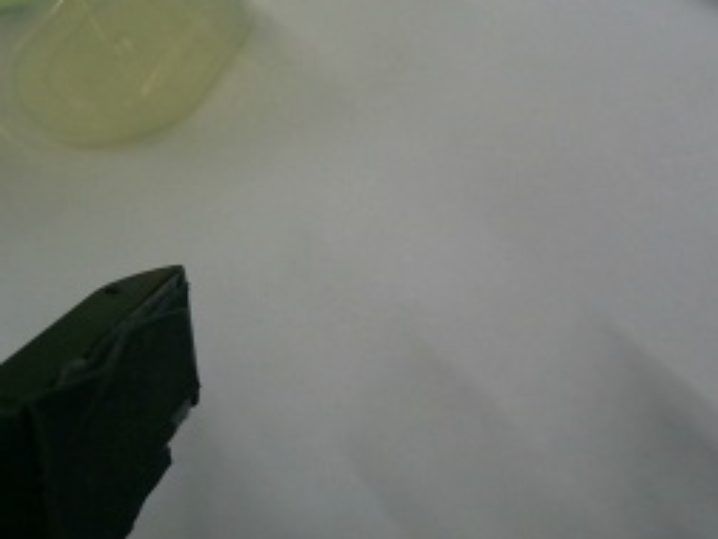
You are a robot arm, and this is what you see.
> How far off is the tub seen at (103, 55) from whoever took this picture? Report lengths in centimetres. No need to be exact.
19 cm
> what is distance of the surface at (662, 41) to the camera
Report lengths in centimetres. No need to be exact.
16 cm
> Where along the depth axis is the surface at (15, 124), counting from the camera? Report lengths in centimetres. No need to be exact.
19 cm
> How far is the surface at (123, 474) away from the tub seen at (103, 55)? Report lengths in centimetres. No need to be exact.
15 cm
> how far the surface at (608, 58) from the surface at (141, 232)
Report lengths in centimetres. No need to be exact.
13 cm
